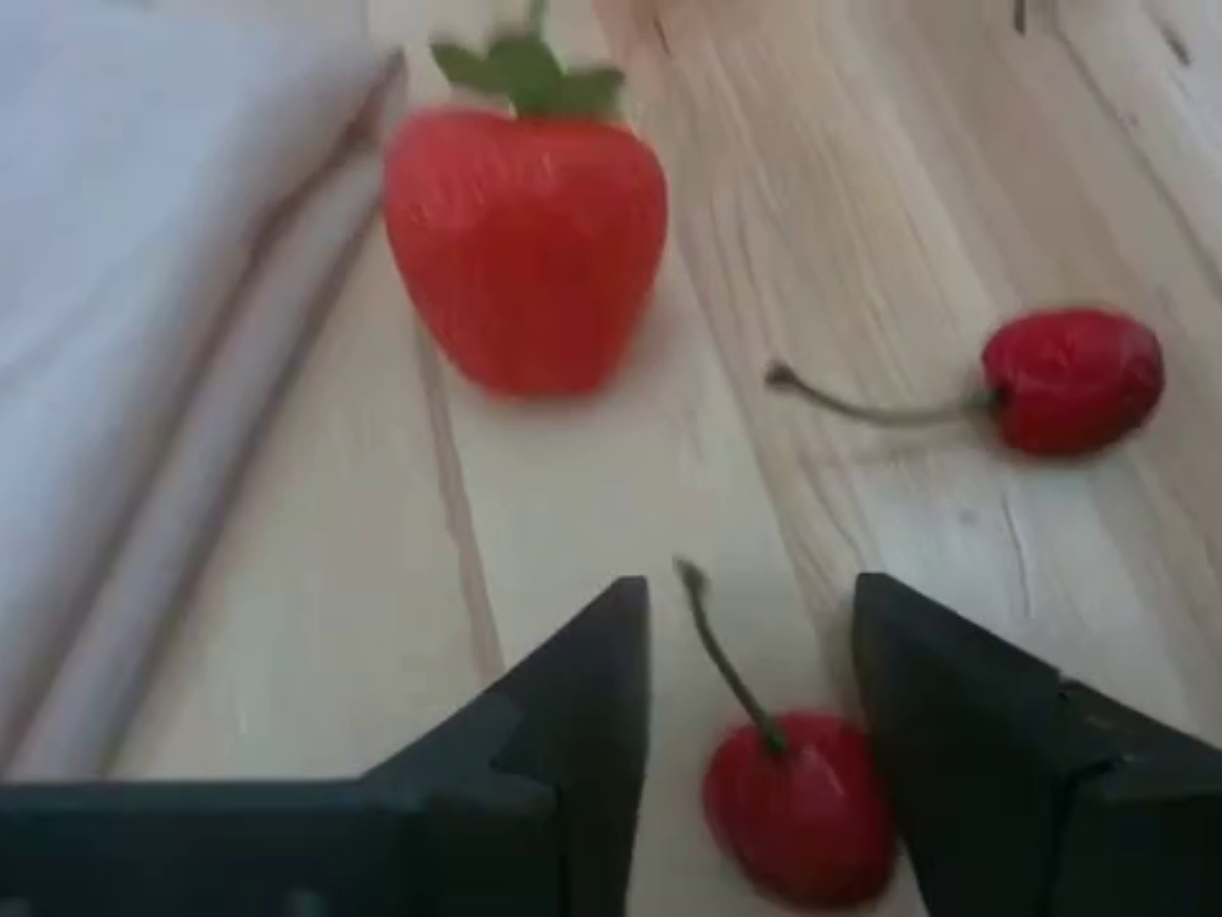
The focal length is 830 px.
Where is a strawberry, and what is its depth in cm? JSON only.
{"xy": [525, 215], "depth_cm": 10.3}
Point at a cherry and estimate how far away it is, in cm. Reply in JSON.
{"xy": [800, 803], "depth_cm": 9.6}
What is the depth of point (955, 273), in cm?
12.9
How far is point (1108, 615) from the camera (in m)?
0.110
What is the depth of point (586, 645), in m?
0.083
